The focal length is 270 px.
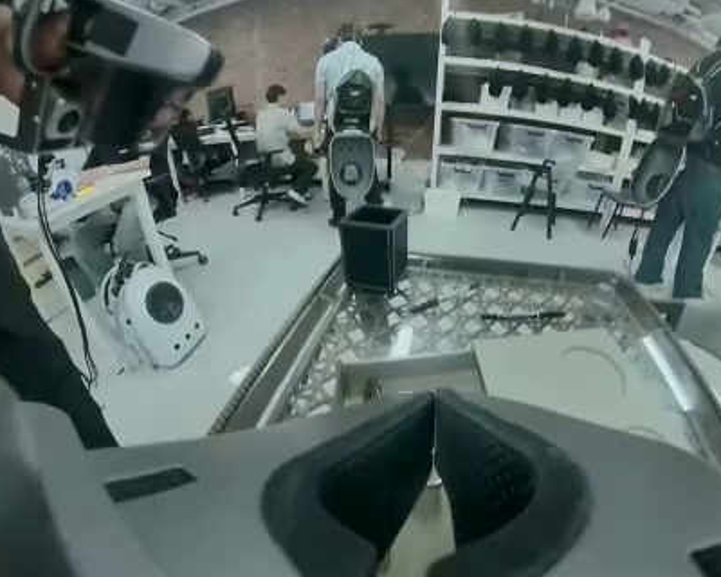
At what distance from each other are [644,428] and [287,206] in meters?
3.021

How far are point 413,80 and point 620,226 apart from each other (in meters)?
2.713

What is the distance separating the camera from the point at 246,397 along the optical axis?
32.1 centimetres

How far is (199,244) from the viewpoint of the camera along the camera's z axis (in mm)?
2265

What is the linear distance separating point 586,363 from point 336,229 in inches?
86.11

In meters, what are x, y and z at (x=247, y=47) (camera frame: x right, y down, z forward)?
(-1.651, -2.945, 2.742)

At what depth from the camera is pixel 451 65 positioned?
6.328ft

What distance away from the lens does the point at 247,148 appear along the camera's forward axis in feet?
10.097

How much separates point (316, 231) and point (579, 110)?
2.683 m

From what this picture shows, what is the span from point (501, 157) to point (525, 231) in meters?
0.764

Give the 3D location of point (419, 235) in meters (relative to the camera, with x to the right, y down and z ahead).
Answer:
(0.468, -0.434, 2.156)

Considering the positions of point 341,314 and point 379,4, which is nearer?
point 341,314

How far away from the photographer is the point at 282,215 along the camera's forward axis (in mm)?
2616

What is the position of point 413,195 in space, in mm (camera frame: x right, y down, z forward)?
(503, -924, 2566)

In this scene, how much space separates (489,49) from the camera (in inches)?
65.67

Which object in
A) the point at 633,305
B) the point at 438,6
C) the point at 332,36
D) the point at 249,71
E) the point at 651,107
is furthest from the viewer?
the point at 249,71

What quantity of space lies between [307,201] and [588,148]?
296.1 cm

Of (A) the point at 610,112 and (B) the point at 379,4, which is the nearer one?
(A) the point at 610,112

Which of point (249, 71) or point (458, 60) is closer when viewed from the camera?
point (458, 60)

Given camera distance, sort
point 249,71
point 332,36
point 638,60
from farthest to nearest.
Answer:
point 249,71 > point 332,36 > point 638,60

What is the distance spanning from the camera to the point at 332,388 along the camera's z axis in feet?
1.096

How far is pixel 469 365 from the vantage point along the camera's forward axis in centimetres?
29.6

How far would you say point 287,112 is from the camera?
2.352 m
